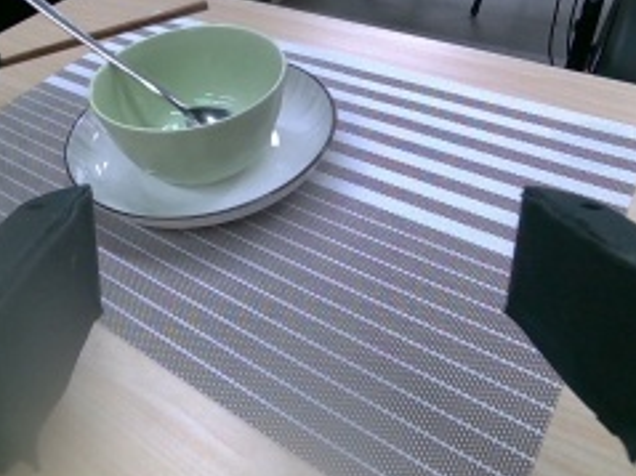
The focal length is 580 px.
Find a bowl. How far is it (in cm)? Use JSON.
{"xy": [219, 62], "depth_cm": 40.2}
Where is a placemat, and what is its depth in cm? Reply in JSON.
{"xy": [315, 307], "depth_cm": 30.2}
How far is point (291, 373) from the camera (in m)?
0.276
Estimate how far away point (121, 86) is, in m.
0.385
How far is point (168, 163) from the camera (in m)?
0.333
